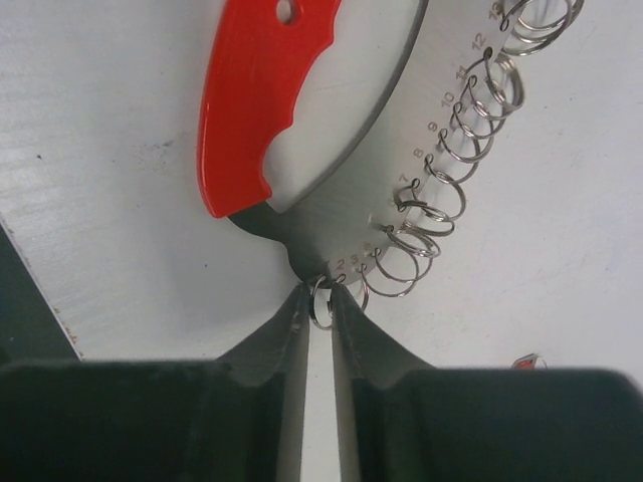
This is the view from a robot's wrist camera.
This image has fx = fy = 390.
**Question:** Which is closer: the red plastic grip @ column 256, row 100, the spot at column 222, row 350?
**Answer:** The red plastic grip @ column 256, row 100 is nearer.

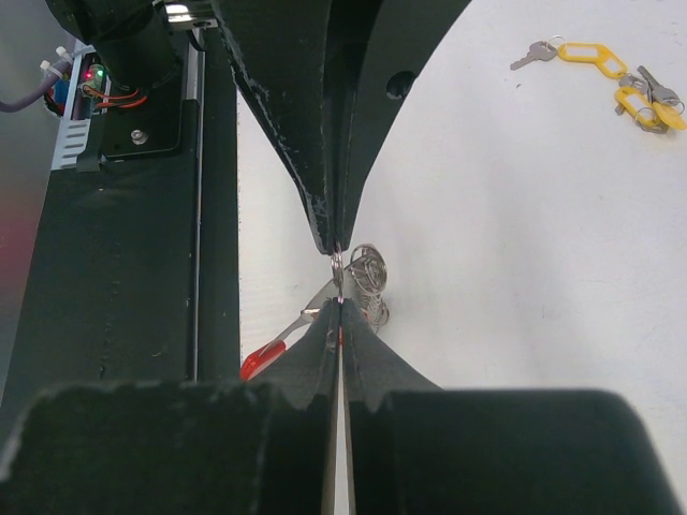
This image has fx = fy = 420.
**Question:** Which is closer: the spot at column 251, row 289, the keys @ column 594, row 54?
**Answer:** The spot at column 251, row 289 is nearer.

